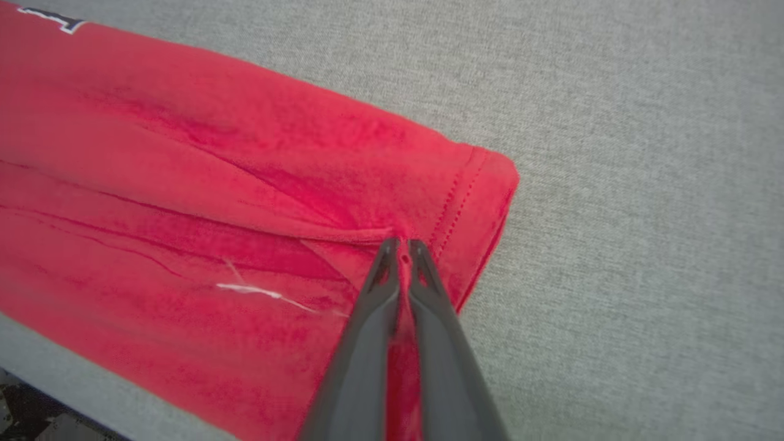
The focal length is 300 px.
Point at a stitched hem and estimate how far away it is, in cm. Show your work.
Pixel: (459, 196)
Edges: (451, 220), (498, 241)
Span in the image = √((498 - 451)² + (241 - 220)²) = 51 px
Physical span ≈ 1.9 cm
Distance = focal length · physical span / span in the image = 300 · 1.9 / 51 = 11.2 cm
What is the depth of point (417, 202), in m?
0.110
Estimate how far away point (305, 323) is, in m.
0.115
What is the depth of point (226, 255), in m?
0.122
